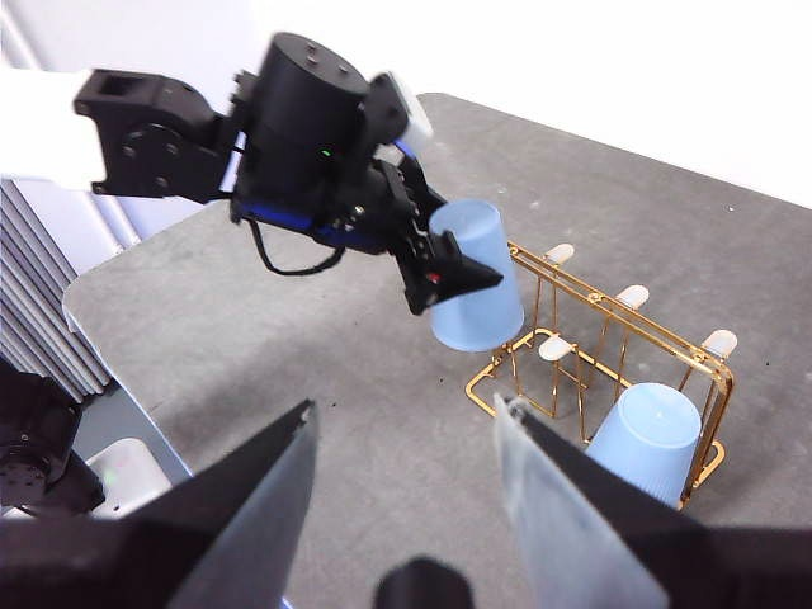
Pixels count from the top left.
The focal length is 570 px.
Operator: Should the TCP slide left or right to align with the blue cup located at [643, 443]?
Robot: Right
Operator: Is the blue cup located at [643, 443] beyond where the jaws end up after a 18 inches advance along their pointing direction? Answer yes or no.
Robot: No
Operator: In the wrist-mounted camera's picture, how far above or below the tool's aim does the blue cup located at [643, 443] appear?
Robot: Down: 6.3 inches
